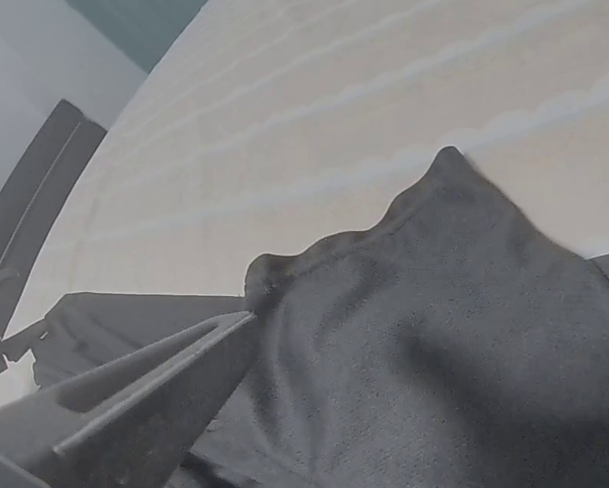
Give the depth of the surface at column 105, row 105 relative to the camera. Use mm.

2236 mm

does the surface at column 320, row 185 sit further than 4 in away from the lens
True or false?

true

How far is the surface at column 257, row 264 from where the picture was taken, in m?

0.250 m

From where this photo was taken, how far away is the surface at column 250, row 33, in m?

0.541 m

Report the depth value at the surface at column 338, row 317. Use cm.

19.5 cm

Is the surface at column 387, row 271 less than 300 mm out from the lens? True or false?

true

